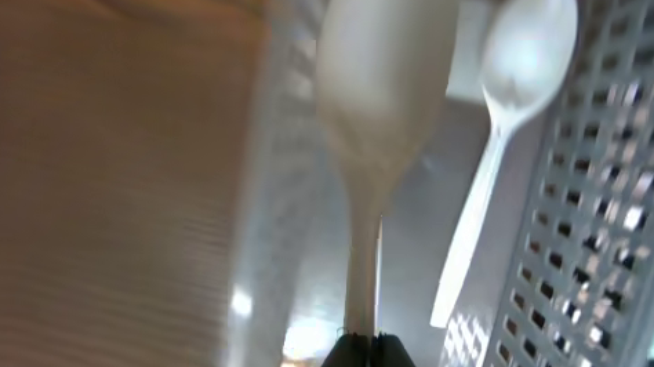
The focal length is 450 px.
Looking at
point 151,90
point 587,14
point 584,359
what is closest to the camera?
point 584,359

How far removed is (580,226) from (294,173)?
0.126 metres

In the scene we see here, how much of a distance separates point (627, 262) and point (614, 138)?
46 mm

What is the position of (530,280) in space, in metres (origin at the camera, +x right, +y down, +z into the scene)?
(0.092, 0.044, 0.193)

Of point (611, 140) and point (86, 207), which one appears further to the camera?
point (86, 207)

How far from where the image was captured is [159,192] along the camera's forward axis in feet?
0.727

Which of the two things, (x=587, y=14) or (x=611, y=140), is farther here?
(x=587, y=14)

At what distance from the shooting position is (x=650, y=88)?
0.457ft

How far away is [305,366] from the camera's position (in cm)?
22.7

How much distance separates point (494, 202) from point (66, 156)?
0.671 feet

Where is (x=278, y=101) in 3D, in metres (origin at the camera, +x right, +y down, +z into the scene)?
(-0.022, -0.038, 0.212)

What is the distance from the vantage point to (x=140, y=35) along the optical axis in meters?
0.212

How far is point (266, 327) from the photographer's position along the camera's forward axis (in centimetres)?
22.8

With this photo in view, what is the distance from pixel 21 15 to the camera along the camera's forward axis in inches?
8.42

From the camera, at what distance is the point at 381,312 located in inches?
8.68

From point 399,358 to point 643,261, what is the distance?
98 millimetres

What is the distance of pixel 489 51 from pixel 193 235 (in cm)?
16.4

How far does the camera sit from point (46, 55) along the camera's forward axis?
0.216 metres

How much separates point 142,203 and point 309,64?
0.104 metres

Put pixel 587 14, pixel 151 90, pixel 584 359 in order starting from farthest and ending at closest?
pixel 151 90 → pixel 587 14 → pixel 584 359

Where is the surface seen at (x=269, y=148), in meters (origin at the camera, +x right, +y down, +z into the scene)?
(-0.026, -0.016, 0.215)

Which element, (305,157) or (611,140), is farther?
(305,157)

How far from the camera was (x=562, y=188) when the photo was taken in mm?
182
